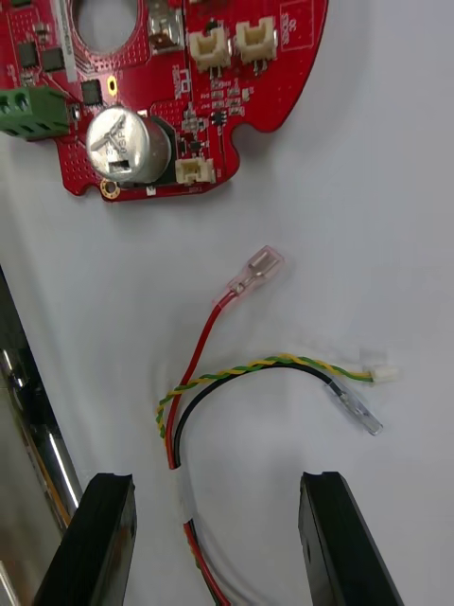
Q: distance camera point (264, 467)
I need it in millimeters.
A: ~129 mm
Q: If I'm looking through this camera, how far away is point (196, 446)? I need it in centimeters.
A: ~12.8 cm
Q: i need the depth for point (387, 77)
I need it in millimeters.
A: ~97 mm
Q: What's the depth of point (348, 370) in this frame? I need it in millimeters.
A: ~118 mm
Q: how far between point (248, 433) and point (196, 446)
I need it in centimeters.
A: ~1.9 cm
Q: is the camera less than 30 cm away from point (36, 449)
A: Yes
